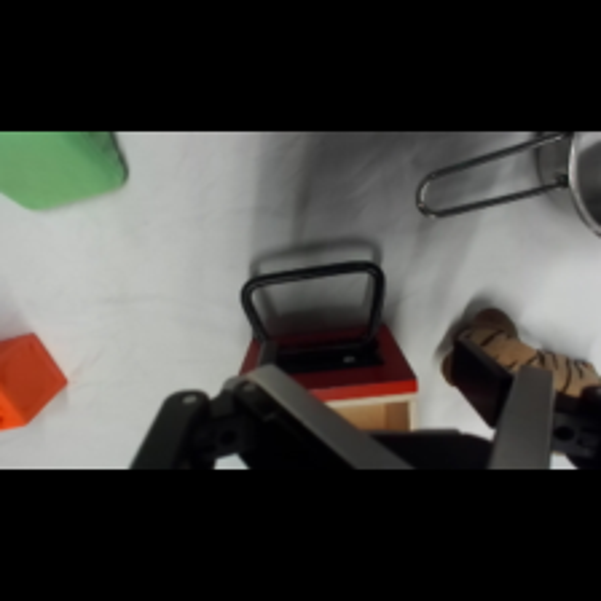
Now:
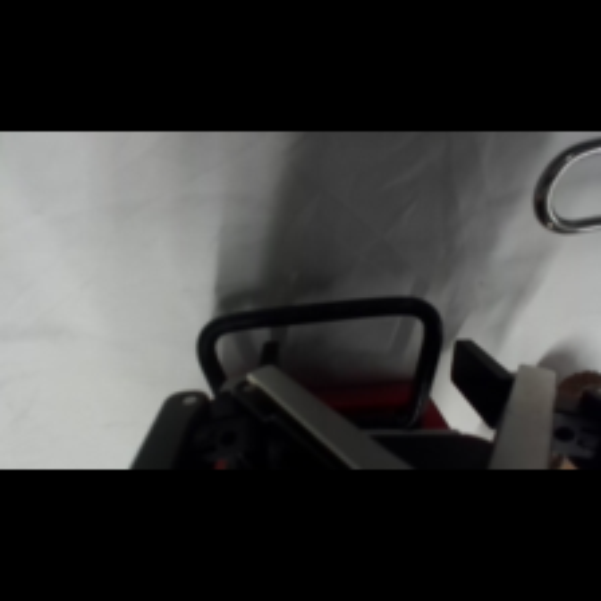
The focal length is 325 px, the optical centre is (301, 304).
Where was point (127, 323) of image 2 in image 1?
[195, 289]
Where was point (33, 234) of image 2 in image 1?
[144, 237]
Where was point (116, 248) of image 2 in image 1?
[190, 242]
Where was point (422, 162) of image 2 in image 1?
[367, 182]
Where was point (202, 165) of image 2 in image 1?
[240, 191]
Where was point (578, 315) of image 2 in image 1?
[485, 273]
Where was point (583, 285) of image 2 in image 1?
[484, 252]
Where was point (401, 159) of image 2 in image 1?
[354, 181]
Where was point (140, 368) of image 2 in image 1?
[202, 320]
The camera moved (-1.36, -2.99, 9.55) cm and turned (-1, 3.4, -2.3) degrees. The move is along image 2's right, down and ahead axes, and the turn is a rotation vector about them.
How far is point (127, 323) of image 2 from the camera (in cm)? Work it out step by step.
Same point in image 1: (195, 289)
Lens distortion: small
With the camera's turn undone = (195, 289) rotated by (1, -3.4, 2.3) degrees = (174, 278)
Disparity in x = 174 - 127 = 47 px
Pixels from centre = 174 - 301 = -127 px
Depth = (focal length * move right - pixels from centre * move ahead) / disparity = (325 * (-1.36) - (-127) * 9.55) / 47 = (-442 - (-1212.85)) / 47 = 770.85 / 47 = 16.4 cm
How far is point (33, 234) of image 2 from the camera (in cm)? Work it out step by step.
Same point in image 1: (144, 237)
Lens distortion: small
With the camera's turn undone = (144, 237) rotated by (1, -3.4, 2.3) degrees = (122, 222)
Disparity in x = 122 - 33 = 89 px
Pixels from centre = 122 - 301 = -179 px
Depth = (focal length * move right - pixels from centre * move ahead) / disparity = (325 * (-1.36) - (-179) * 9.55) / 89 = (-442 - (-1709.45)) / 89 = 1267.45 / 89 = 14.2 cm
